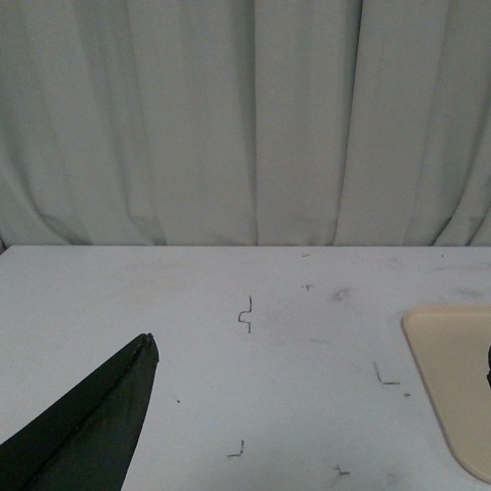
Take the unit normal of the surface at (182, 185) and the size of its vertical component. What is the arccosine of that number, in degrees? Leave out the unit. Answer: 81
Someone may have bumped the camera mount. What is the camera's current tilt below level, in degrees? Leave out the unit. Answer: 30
